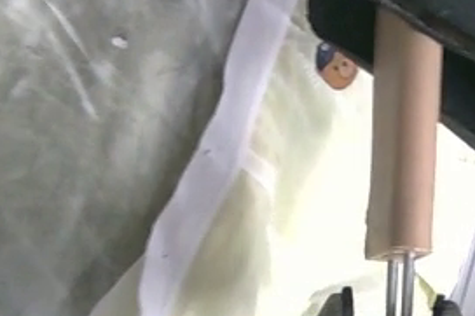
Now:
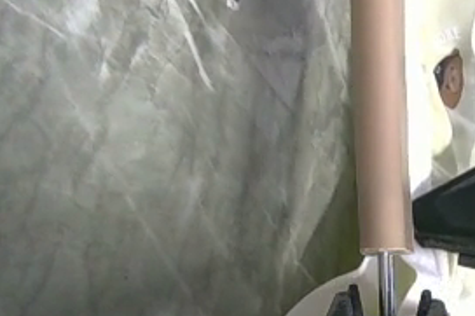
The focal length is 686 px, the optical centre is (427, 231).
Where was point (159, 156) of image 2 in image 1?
[39, 176]
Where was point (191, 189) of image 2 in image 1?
[72, 206]
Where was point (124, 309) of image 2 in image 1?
[0, 311]
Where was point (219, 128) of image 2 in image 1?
[103, 152]
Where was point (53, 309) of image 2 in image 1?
out of view
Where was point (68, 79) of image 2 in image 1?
out of view
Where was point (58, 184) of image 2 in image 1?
out of view
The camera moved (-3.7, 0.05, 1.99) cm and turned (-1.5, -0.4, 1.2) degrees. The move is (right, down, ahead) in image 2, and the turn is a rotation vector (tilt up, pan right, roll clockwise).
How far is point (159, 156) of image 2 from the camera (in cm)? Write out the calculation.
Match in image 1: (39, 176)
Lens distortion: small
With the camera's turn undone = (39, 176) rotated by (1.5, 0.4, -1.2) degrees = (43, 166)
Disparity in x = 43 - 159 = -116 px
Pixels from centre = 43 - 427 = -384 px
Depth = (focal length * move right - pixels from centre * move ahead) / disparity = (686 * (-3.7) - (-384) * 1.99) / (-116) = (-2538.2 - (-764.16)) / (-116) = -1774.04 / (-116) = 15.3 cm
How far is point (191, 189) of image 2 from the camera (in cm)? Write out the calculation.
Match in image 1: (72, 206)
Lens distortion: small
With the camera's turn undone = (72, 206) rotated by (1.5, 0.4, -1.2) degrees = (77, 195)
Disparity in x = 77 - 191 = -114 px
Pixels from centre = 77 - 427 = -350 px
Depth = (focal length * move right - pixels from centre * move ahead) / disparity = (686 * (-3.7) - (-350) * 1.99) / (-114) = (-2538.2 - (-696.5)) / (-114) = -1841.7 / (-114) = 16.2 cm
